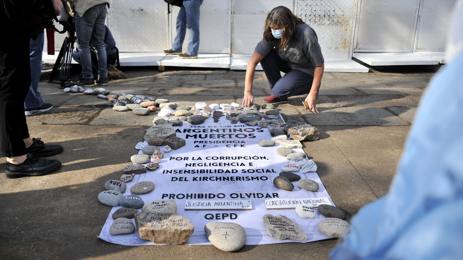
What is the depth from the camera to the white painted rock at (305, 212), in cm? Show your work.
Edges: (295, 211), (314, 211)
True size across the view ≈ 9.1 cm
Apparent size = 314 - 295 = 19 px
Focal length ≈ 320 px
Depth = focal length · true size / apparent size = 320 · 9.1 / 19 = 153.3 cm
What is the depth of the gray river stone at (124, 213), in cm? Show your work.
Edges: (113, 213), (137, 212)
True size across the view ≈ 11.8 cm
Apparent size = √((137 - 113)² + (213 - 212)²) = 24 px
Depth = focal length · true size / apparent size = 320 · 11.8 / 24 = 157.3 cm
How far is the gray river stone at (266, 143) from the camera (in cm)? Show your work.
Edges: (258, 142), (275, 142)
True size across the view ≈ 12.6 cm
Apparent size = 275 - 258 = 17 px
Depth = focal length · true size / apparent size = 320 · 12.6 / 17 = 237.2 cm
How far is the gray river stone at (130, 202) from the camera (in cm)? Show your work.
Edges: (119, 202), (144, 202)
True size across the view ≈ 12.6 cm
Apparent size = 144 - 119 = 25 px
Depth = focal length · true size / apparent size = 320 · 12.6 / 25 = 161.3 cm
